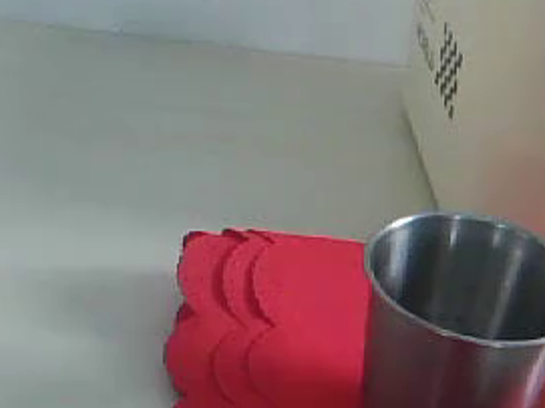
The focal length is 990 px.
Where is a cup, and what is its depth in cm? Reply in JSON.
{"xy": [475, 302], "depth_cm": 35.8}
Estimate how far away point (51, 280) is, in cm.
42.8
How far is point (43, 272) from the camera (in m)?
0.432
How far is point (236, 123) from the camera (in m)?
0.572
